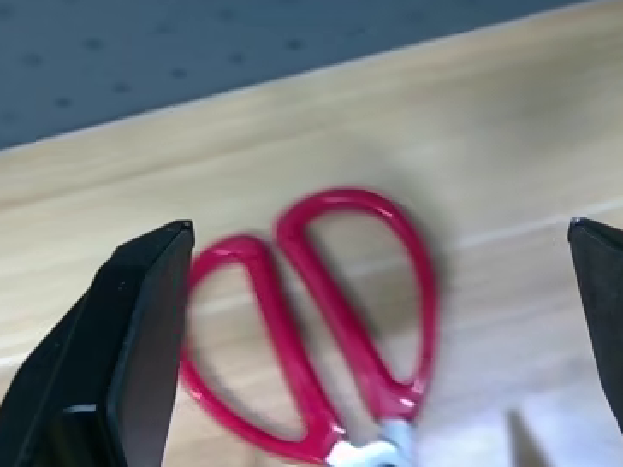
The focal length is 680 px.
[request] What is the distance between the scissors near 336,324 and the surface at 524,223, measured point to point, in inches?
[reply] Around 2.8 inches
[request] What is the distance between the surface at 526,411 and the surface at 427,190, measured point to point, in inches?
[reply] Around 3.3 inches
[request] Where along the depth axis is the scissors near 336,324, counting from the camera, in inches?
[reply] Around 8.6 inches
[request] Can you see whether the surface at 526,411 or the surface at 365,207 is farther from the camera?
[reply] The surface at 365,207
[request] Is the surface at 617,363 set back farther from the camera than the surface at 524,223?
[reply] No
